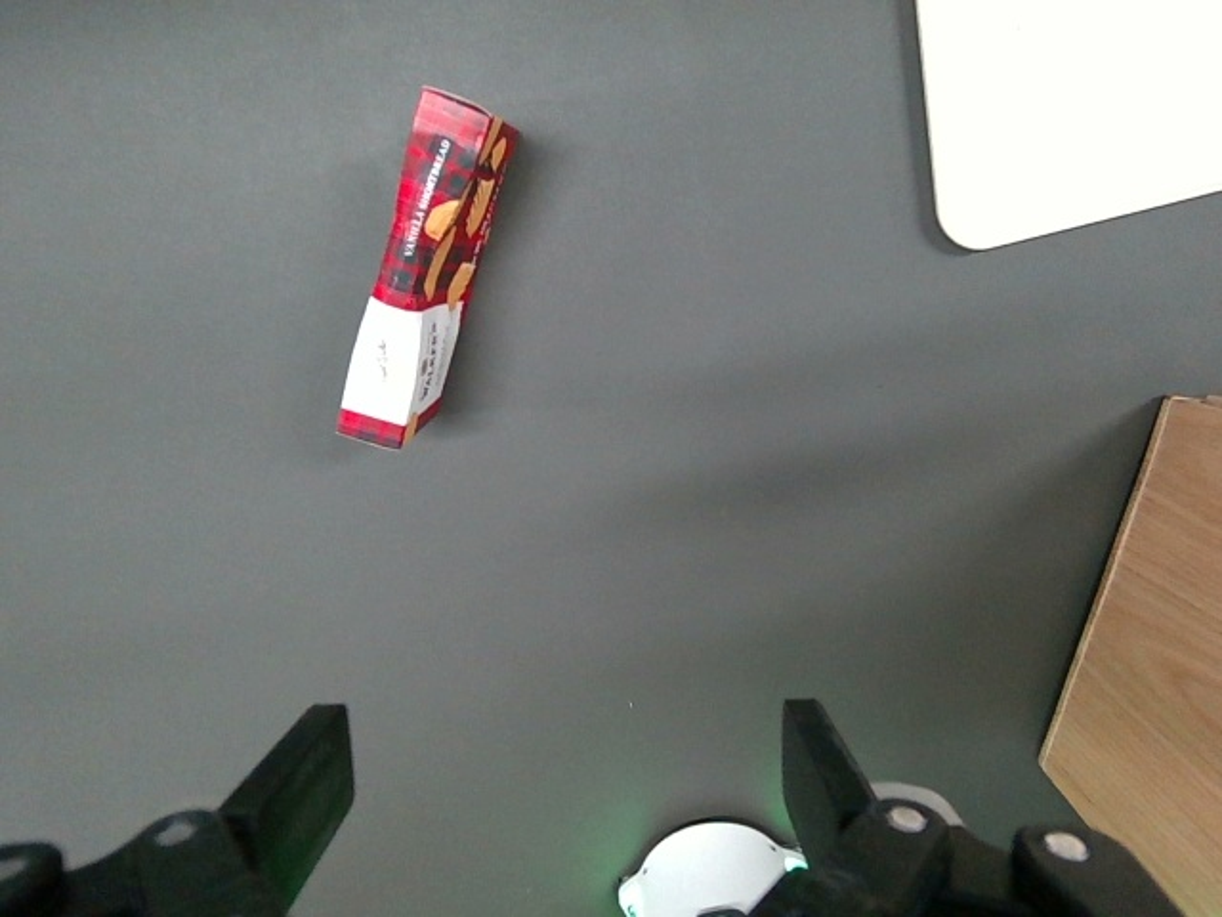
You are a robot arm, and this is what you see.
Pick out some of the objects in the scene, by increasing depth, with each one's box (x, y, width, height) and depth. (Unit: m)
red cookie box: [336, 88, 183, 361], 0.430 m
white board: [916, 0, 306, 250], 0.510 m

